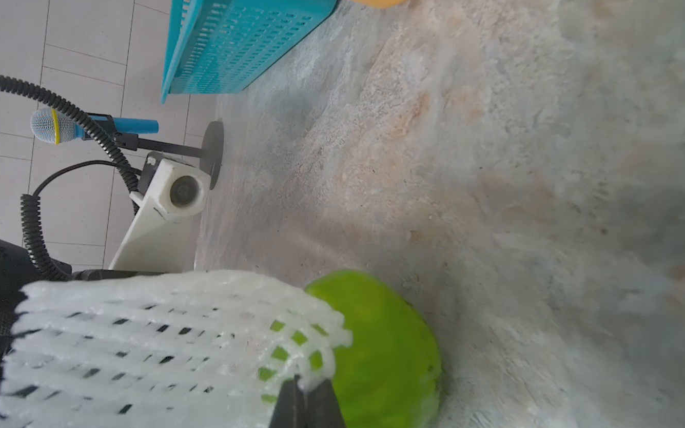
the surface at (399, 208) distance to camera: 19.3 centimetres
the surface at (516, 388) depth value: 13.5 centimetres
the surface at (638, 62) observed depth: 11.3 centimetres
farther one between the surface at (317, 5) and the surface at (194, 89): the surface at (194, 89)
